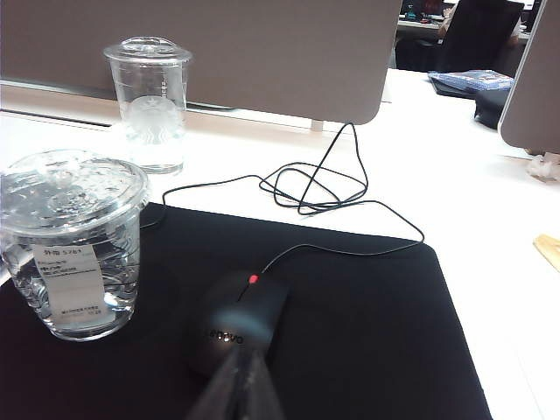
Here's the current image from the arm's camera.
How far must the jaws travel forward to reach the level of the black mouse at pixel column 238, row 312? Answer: around 13.0 cm
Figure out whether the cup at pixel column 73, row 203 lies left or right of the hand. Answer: left
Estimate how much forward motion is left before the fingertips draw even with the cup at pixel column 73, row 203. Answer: around 13.1 cm
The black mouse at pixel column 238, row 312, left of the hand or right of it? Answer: left
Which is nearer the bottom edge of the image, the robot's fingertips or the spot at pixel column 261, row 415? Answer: the spot at pixel column 261, row 415
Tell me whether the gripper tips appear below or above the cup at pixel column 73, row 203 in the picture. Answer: below
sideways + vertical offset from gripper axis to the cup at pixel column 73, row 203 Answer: left by 11.4 cm, then down by 3.4 cm
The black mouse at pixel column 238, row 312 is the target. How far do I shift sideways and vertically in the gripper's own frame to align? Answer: left by 2.5 cm, then down by 11.9 cm
